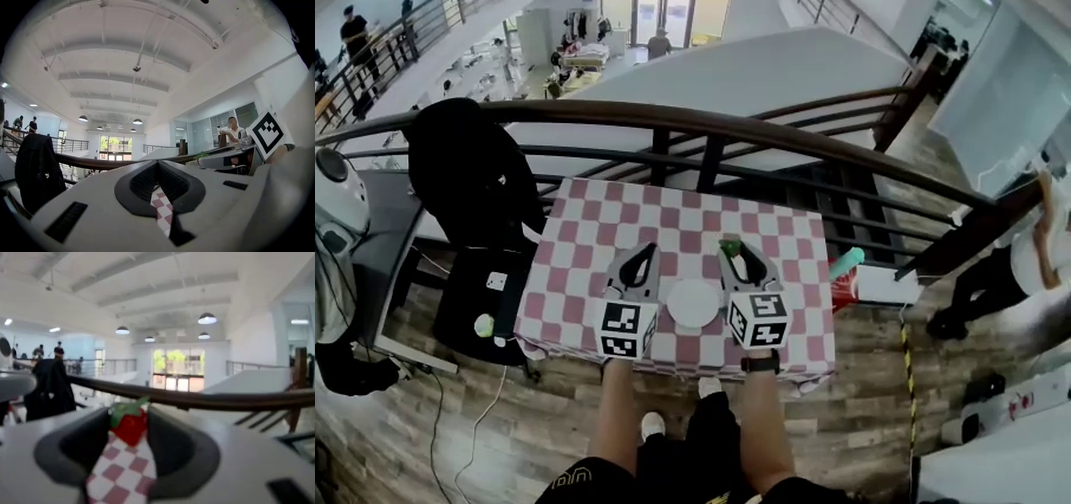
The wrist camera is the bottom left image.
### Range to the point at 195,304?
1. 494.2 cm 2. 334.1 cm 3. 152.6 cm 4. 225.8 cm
1

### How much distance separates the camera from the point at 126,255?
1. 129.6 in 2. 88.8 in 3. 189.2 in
2

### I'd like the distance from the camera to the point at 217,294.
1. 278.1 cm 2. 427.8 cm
2

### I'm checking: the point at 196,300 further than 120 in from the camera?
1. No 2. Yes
2

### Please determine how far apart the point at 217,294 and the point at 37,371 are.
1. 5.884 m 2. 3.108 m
1

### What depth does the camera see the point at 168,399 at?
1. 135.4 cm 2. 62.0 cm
2

